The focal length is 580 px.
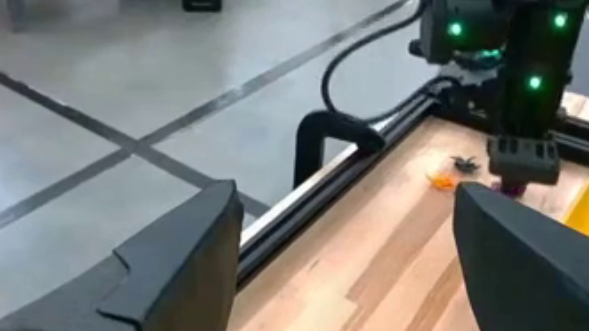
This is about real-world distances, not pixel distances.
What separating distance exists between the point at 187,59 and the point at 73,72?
0.555 m

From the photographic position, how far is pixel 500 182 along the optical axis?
0.592 meters

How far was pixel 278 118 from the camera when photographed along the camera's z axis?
2459mm

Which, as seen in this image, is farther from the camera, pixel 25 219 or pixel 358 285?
pixel 25 219

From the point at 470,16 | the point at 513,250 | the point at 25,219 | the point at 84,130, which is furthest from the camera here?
the point at 84,130

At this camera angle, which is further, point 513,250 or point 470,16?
point 470,16

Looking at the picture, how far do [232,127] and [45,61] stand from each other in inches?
45.58

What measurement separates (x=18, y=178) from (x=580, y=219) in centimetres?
196.5

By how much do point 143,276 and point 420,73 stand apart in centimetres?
293.0

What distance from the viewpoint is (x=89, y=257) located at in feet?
5.688

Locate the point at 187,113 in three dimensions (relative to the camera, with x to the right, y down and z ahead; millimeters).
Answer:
(-457, -228, 2474)

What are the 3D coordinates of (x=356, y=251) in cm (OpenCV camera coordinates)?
(5.5, 7.5, 51.6)

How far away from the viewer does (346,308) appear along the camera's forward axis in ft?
1.515

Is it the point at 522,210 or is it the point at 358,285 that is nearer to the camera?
the point at 522,210

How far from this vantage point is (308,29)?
333.3 cm

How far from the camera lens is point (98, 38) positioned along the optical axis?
3.131 meters

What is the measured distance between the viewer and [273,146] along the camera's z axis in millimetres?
2281

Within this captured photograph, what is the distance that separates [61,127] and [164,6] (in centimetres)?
151.0

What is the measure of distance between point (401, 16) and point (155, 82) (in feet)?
5.506

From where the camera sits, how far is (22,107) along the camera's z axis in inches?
96.68

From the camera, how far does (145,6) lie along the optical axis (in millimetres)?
3568

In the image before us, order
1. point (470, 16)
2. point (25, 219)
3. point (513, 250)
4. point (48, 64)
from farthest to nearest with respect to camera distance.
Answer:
point (48, 64) → point (25, 219) → point (470, 16) → point (513, 250)

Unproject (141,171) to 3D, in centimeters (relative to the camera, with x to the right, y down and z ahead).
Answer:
(-55.0, 1.9, 209.4)
